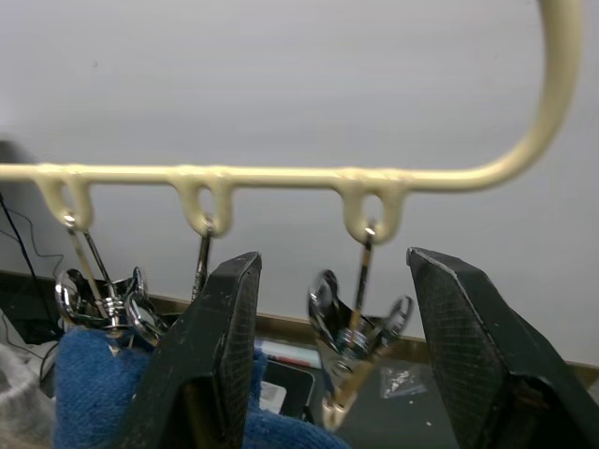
the spot at pixel x=186, y=350 depth (from camera):
2.5 in
the spot at pixel x=223, y=396 z-depth:
2.5 in
distance camera to the spot at pixel x=482, y=403:
2.5 in
measured distance the spot at pixel x=223, y=396 to the spot at pixel x=390, y=222:
3.6 in
